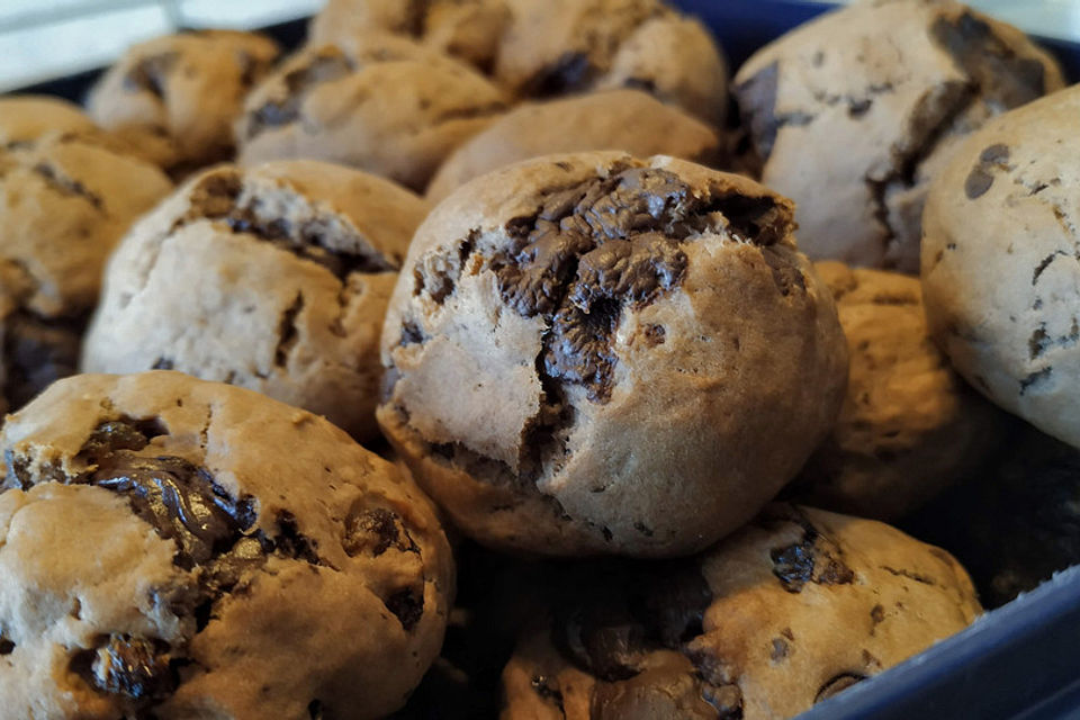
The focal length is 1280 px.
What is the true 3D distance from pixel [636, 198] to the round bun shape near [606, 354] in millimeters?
23 mm or so.

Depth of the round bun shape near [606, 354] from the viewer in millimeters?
It's 168 mm away.

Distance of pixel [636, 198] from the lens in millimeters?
Close to 175 mm.

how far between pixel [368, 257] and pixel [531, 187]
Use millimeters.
It's about 43 mm.

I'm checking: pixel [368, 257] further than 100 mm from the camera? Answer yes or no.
Yes

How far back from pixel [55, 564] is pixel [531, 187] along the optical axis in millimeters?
It's 30 mm deeper.

